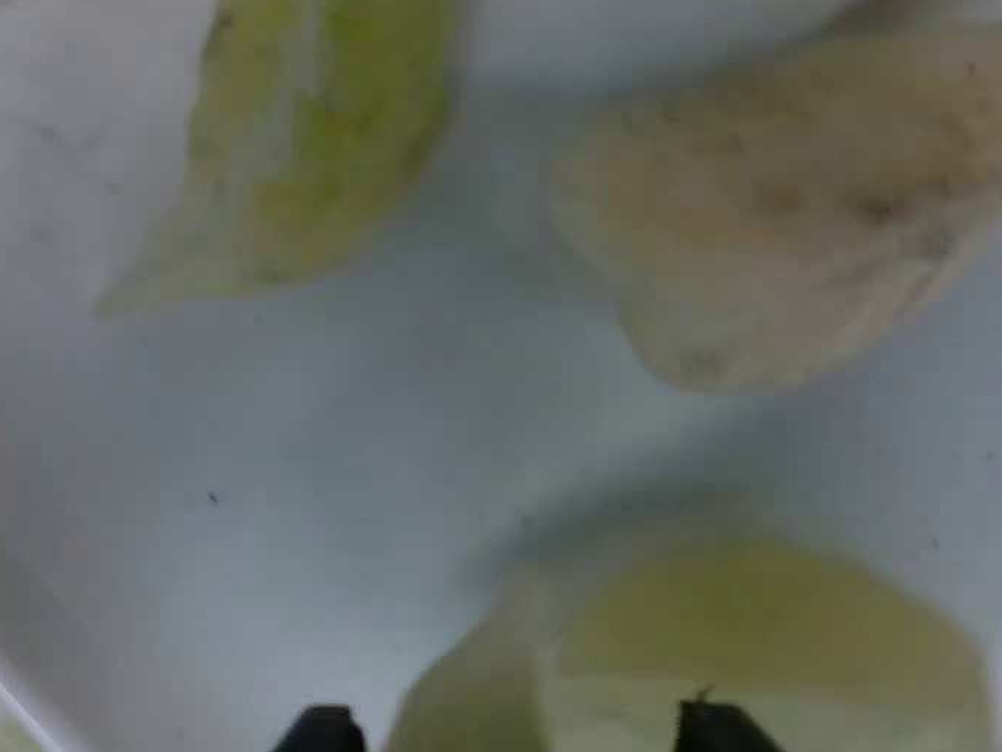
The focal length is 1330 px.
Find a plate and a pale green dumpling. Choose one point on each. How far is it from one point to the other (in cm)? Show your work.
Plate: pixel (204, 501), depth ≈ 14.7 cm
Pale green dumpling: pixel (317, 117), depth ≈ 12.9 cm
Offset across the image ≈ 4.0 cm
Depth offset = 14.7 - 12.9 = 1.8 cm
Total distance = √(offset across the image² + depth offset²) = √(4.0² + 1.8²) = 4.4 cm
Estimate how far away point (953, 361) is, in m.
0.155
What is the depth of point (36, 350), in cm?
13.7
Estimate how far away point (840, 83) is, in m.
0.140
